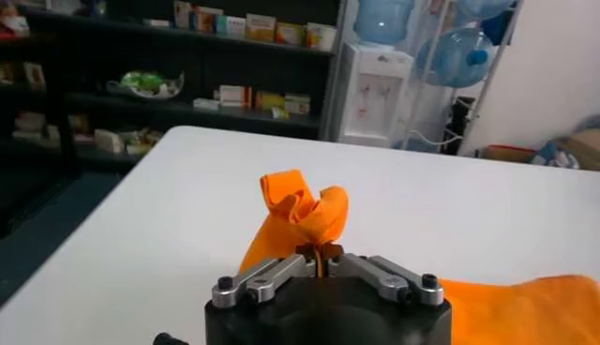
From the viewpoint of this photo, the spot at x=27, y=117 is 1.81 m away.
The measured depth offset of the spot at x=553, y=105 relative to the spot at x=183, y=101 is 0.28 m.
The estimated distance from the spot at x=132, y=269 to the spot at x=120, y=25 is 1.58 m.
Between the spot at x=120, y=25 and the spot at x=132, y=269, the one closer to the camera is the spot at x=132, y=269.
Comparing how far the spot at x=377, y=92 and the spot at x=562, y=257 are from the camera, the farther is the spot at x=377, y=92.
